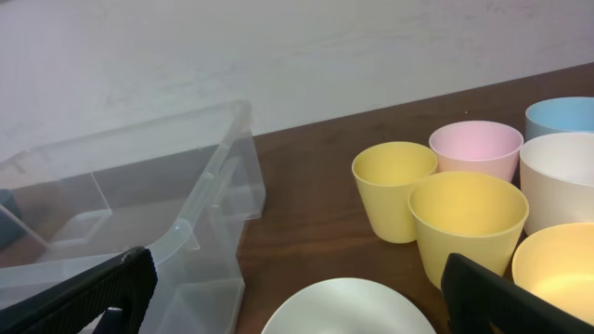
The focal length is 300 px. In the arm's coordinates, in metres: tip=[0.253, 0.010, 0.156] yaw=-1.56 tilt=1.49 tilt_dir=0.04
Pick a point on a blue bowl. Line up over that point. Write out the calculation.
Blue bowl: pixel (563, 114)
Where the gripper would land: below the picture
Error right in the picture ≈ 0.252 m
Error up in the picture ≈ 0.227 m
Picture right, in the arm's axes = (cos(yaw), sin(yaw)) = (cos(-1.56), sin(-1.56)) = (0.011, -1.000)
Picture up, in the arm's axes = (-sin(yaw), cos(yaw)) = (1.000, 0.011)
Move = error right × picture right + error up × picture up = 0.252 × (0.011, -1.000) + 0.227 × (1.000, 0.011) = (0.230, -0.250) m
Target = tip + move = (0.253, 0.010) + (0.230, -0.250) = (0.483, -0.240) m
Distance to move = √(0.230² + (-0.250)²) = 0.340 m
Lined up before moving (within 0.02 m)? 0.340 ≥ 0.02, so no
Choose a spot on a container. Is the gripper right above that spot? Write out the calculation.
Container: pixel (151, 185)
Where the gripper would land: below the picture
Error right in the picture ≈ -0.263 m
Error up in the picture ≈ 0.317 m
Picture right, in the arm's axes = (cos(yaw), sin(yaw)) = (cos(-1.56), sin(-1.56)) = (0.011, -1.000)
Picture up, in the arm's axes = (-sin(yaw), cos(yaw)) = (1.000, 0.011)
Move = error right × picture right + error up × picture up = -0.263 × (0.011, -1.000) + 0.317 × (1.000, 0.011) = (0.314, 0.266) m
Target = tip + move = (0.253, 0.010) + (0.314, 0.266) = (0.567, 0.276) m
Distance to move = √(0.314² + 0.266²) = 0.412 m
Lined up (within 0.02 m)? 0.412 ≥ 0.02, so no
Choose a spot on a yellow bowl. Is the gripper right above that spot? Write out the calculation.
Yellow bowl: pixel (551, 263)
Where the gripper would land: below the picture
Error right in the picture ≈ 0.158 m
Error up in the picture ≈ 0.098 m
Picture right, in the arm's axes = (cos(yaw), sin(yaw)) = (cos(-1.56), sin(-1.56)) = (0.011, -1.000)
Picture up, in the arm's axes = (-sin(yaw), cos(yaw)) = (1.000, 0.011)
Move = error right × picture right + error up × picture up = 0.158 × (0.011, -1.000) + 0.098 × (1.000, 0.011) = (0.100, -0.157) m
Target = tip + move = (0.253, 0.010) + (0.100, -0.157) = (0.353, -0.147) m
Distance to move = √(0.100² + (-0.157)²) = 0.186 m
Lined up (within 0.02 m)? 0.186 ≥ 0.02, so no
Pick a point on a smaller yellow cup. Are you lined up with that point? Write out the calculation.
Smaller yellow cup: pixel (394, 162)
Where the gripper would land: below the picture
Error right in the picture ≈ 0.077 m
Error up in the picture ≈ 0.211 m
Picture right, in the arm's axes = (cos(yaw), sin(yaw)) = (cos(-1.56), sin(-1.56)) = (0.011, -1.000)
Picture up, in the arm's axes = (-sin(yaw), cos(yaw)) = (1.000, 0.011)
Move = error right × picture right + error up × picture up = 0.077 × (0.011, -1.000) + 0.211 × (1.000, 0.011) = (0.212, -0.075) m
Target = tip + move = (0.253, 0.010) + (0.212, -0.075) = (0.465, -0.065) m
Distance to move = √(0.212² + (-0.075)²) = 0.225 m
Lined up (within 0.02 m)? 0.225 ≥ 0.02, so no
